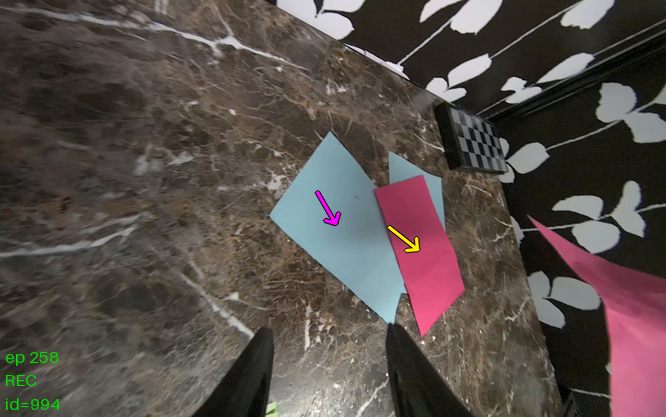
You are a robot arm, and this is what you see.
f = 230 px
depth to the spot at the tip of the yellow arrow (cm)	37.4
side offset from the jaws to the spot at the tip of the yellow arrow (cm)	right: 14.6
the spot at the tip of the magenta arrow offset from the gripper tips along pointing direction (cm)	18.7
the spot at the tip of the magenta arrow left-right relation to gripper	right
